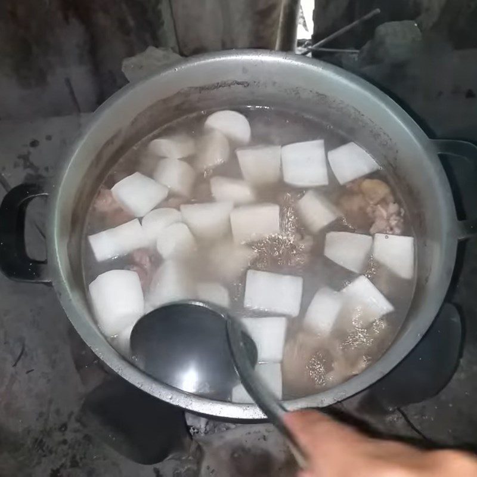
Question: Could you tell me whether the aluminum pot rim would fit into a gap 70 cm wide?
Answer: Yep.

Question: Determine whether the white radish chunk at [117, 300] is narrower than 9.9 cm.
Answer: Yep.

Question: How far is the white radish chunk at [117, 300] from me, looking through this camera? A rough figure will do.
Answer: Approximately 73 cm.

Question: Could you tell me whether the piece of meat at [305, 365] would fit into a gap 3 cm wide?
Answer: Nope.

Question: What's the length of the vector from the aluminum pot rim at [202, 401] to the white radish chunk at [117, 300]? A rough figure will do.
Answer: Straight line: 15 cm.

